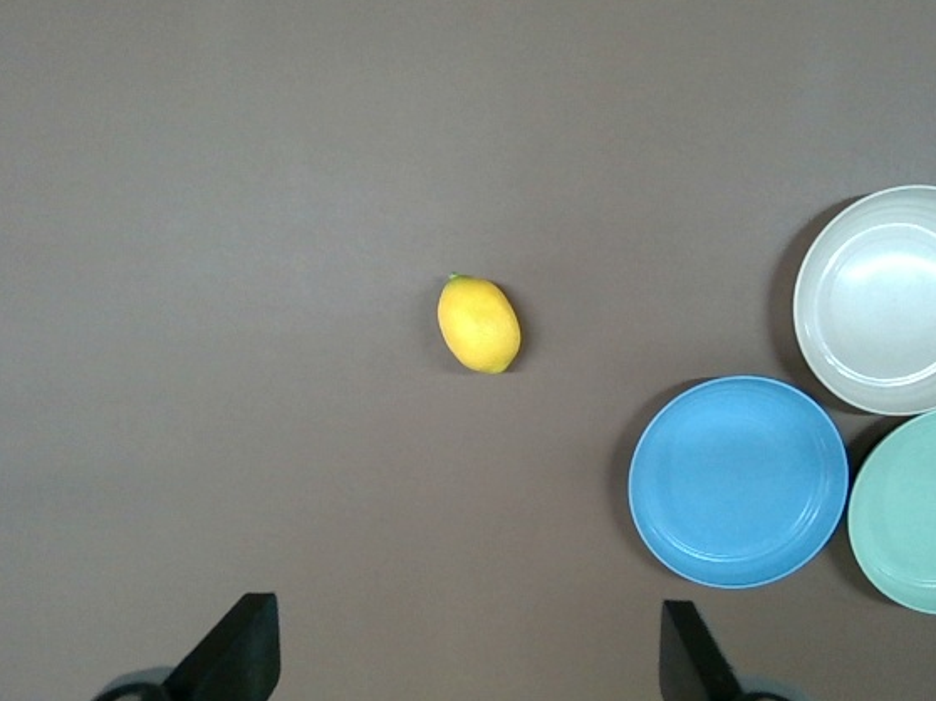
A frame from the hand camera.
Operator: The blue plate at pixel (738, 472) — depth (inches)? Digits only.
Robot: 23.6
Operator: Measure the straight-line distance from the lemon at pixel (478, 321) to the blue plate at pixel (738, 472). (Unit: inches) Digits only.
Robot: 11.0
Operator: Not the length, the width: how wide is the blue plate at pixel (738, 472) (inches)? Digits only.
Robot: 7.8
Operator: Does the lemon measure less than 6 in from side to side? Write 1 for yes and 0 for no.
Robot: 1
